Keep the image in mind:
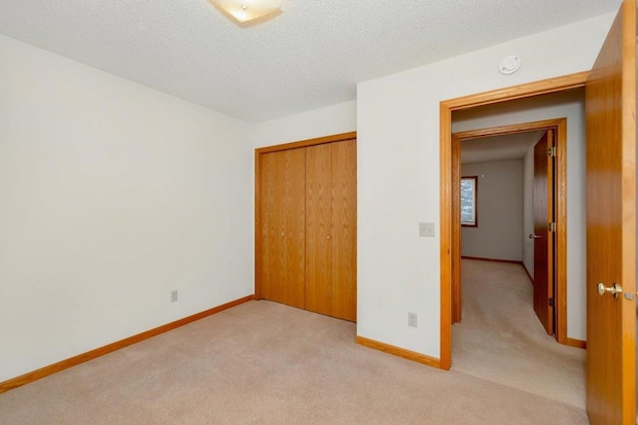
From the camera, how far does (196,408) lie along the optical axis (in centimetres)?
176

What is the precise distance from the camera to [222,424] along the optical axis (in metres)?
1.62

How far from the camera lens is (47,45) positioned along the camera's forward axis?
6.53ft

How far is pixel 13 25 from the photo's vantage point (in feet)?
5.76

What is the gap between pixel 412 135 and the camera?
2322 millimetres

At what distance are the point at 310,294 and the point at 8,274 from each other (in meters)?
2.59

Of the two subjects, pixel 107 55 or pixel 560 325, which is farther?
pixel 560 325

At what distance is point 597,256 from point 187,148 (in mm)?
3406

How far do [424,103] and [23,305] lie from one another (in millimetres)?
3326

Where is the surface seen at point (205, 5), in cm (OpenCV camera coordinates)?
(-65, -117, 158)

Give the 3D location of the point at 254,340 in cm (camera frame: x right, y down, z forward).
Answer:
(-61, 120, 265)

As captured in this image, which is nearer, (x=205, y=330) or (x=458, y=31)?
(x=458, y=31)

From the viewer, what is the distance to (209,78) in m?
2.49

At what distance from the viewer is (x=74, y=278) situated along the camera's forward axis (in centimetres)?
222

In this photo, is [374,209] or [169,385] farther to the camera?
[374,209]

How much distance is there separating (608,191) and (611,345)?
2.24ft

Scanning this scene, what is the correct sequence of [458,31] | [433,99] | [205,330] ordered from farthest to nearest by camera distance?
[205,330], [433,99], [458,31]

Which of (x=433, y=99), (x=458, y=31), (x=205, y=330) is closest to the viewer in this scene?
(x=458, y=31)

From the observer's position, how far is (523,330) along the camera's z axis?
286cm

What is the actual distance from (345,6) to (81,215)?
249 cm

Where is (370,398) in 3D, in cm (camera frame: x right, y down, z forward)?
(34, 122, 185)

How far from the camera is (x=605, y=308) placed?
4.42 ft

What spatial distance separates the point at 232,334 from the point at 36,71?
264 centimetres
